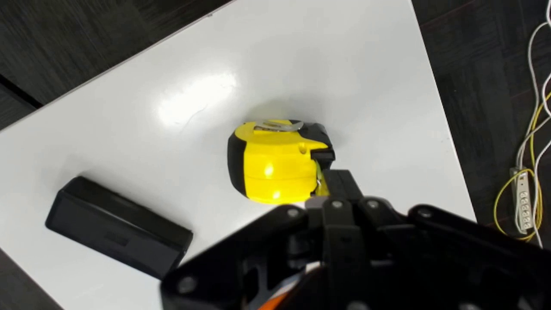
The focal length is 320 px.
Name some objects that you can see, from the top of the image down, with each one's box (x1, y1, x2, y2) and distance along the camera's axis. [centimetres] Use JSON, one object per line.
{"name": "white cable", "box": [514, 117, 551, 233], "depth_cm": 150.7}
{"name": "yellow tape measure", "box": [228, 120, 335, 204], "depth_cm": 19.9}
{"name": "white power strip", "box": [511, 168, 534, 234], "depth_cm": 145.3}
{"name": "yellow cable", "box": [493, 168, 543, 241], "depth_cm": 149.4}
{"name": "black rectangular box", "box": [46, 177, 193, 279], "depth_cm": 27.8}

